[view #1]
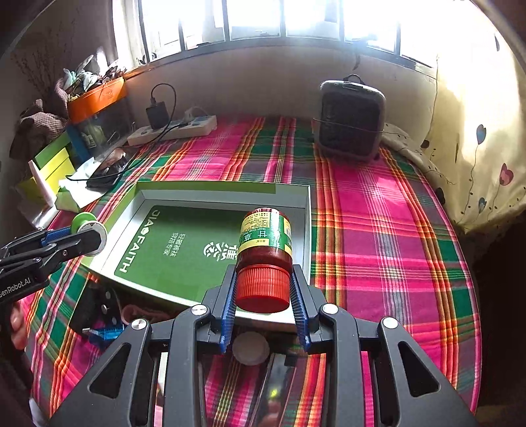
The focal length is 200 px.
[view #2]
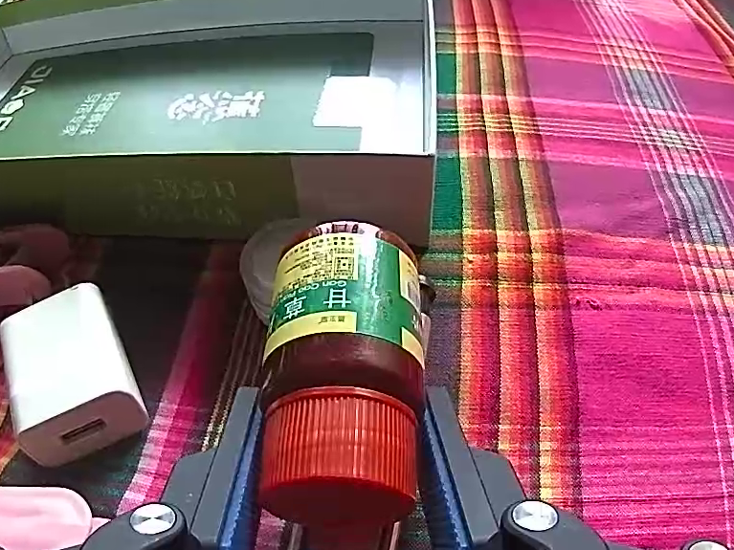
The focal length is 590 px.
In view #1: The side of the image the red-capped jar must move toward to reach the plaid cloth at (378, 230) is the right.
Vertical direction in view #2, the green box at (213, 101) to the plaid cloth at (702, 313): down.
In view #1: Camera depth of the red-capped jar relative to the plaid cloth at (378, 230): closer.
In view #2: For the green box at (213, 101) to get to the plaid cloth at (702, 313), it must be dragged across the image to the right.
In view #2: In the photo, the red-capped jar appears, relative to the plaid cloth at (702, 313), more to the left.
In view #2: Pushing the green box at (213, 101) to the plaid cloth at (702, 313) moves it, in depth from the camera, closer
